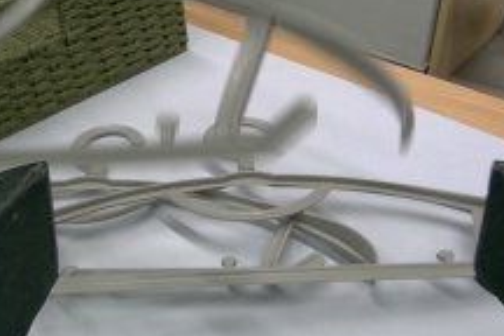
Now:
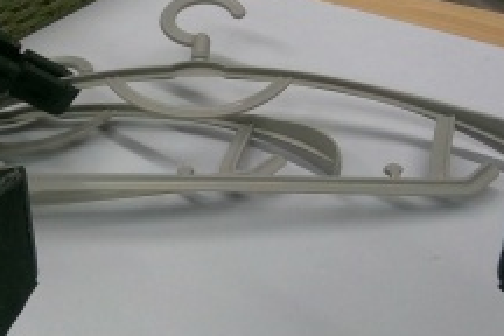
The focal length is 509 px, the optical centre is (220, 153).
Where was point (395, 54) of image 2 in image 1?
[435, 151]
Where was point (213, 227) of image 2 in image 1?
[251, 318]
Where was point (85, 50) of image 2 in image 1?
[138, 118]
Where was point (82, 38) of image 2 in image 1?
[136, 106]
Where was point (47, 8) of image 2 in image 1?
[105, 75]
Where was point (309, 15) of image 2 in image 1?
[352, 101]
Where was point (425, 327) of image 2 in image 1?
out of view
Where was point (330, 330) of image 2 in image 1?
out of view
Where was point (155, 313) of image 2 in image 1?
out of view
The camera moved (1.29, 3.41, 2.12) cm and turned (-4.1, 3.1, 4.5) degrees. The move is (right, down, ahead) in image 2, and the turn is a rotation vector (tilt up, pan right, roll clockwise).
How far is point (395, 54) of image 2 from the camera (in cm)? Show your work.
Same point in image 1: (435, 151)
Lens distortion: small
With the camera's turn undone = (435, 151) rotated by (4.1, -3.1, -4.5) degrees = (402, 99)
Shift in y = 99 - 54 = 45 px
Pixels from centre = 99 - 153 = -54 px
Depth = (focal length × move down - pixels from centre × move ahead) / shift = (509 × 3.41 - (-54) × 2.12) / 45 = (1735.69 - (-114.48)) / 45 = 1850.17 / 45 = 41.1 cm
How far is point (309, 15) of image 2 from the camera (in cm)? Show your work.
Same point in image 1: (352, 101)
Lens distortion: small
With the camera's turn undone = (352, 101) rotated by (4.1, -3.1, -4.5) degrees = (318, 56)
Shift in y = 56 - 15 = 41 px
Pixels from centre = 56 - 153 = -97 px
Depth = (focal length × move down - pixels from centre × move ahead) / shift = (509 × 3.41 - (-97) × 2.12) / 41 = (1735.69 - (-205.64)) / 41 = 1941.33 / 41 = 47.3 cm
